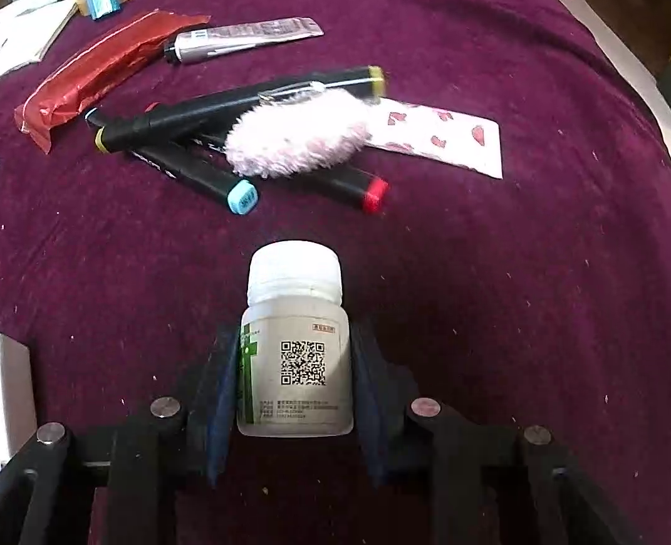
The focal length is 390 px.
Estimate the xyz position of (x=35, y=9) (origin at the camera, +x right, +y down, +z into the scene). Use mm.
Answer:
(-458, -404, 353)

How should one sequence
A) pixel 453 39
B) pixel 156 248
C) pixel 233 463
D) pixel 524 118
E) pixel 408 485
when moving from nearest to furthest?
pixel 408 485
pixel 233 463
pixel 156 248
pixel 524 118
pixel 453 39

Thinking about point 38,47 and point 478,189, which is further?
point 38,47

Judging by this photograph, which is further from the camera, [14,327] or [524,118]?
[524,118]

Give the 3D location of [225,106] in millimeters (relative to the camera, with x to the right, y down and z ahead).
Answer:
(-48, -73, 154)

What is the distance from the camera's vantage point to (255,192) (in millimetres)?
157

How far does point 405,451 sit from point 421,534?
54mm

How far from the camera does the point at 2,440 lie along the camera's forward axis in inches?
3.62

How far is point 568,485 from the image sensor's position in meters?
0.06

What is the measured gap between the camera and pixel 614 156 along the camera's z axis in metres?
0.16

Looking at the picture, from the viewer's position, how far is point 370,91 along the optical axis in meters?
0.15

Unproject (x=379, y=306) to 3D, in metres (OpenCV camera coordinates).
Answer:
(0.016, 0.012, 0.139)

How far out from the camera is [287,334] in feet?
0.34

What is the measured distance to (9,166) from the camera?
0.20 metres

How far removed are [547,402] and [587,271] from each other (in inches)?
2.32

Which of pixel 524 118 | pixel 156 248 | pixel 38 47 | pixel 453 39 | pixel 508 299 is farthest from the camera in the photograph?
pixel 38 47

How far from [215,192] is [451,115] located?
12.0cm

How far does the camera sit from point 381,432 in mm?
79

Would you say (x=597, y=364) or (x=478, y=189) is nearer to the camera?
(x=597, y=364)

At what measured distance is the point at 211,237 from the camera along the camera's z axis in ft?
0.52

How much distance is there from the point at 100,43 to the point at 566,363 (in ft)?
1.18

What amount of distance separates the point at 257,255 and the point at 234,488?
7.9 cm

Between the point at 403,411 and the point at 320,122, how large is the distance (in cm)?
9.3
